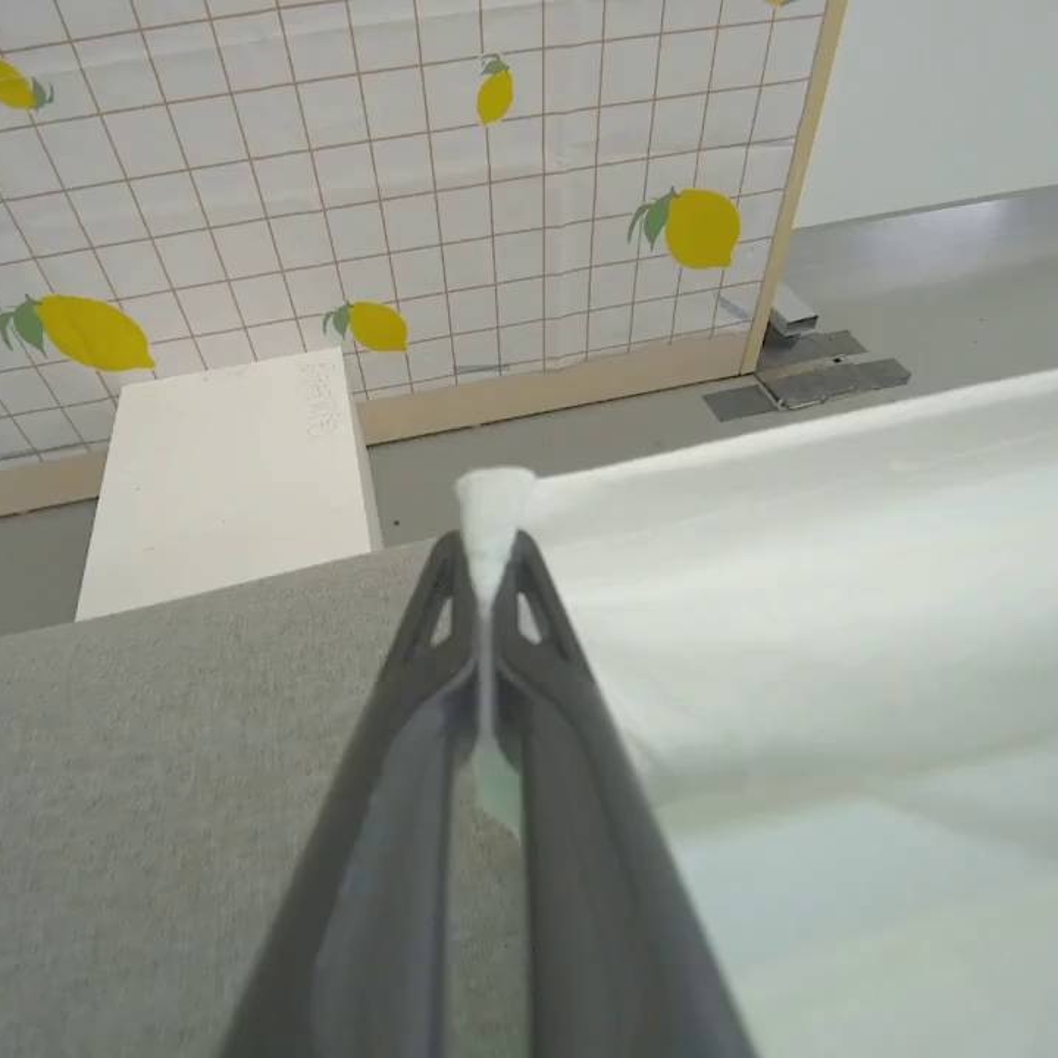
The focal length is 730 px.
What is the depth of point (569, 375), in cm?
82.8
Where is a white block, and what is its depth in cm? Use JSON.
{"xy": [232, 487], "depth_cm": 61.8}
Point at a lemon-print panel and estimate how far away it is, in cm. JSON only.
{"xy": [108, 221], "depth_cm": 60.5}
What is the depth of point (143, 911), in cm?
18.9
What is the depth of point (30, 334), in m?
0.66
